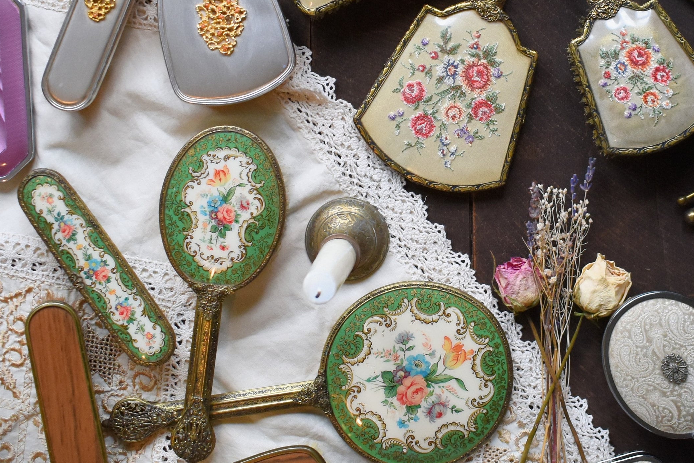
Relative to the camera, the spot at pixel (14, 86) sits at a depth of 50.4 centimetres.
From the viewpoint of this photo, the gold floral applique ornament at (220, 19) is 49.2 centimetres away.
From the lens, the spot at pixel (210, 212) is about 49.8 centimetres away.
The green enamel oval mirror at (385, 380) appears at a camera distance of 50.7 centimetres.
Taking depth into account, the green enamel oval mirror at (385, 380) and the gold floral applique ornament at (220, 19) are 26.5 centimetres apart.
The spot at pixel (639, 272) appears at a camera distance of 52.7 centimetres.
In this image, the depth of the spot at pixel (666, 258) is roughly 52.8 centimetres.
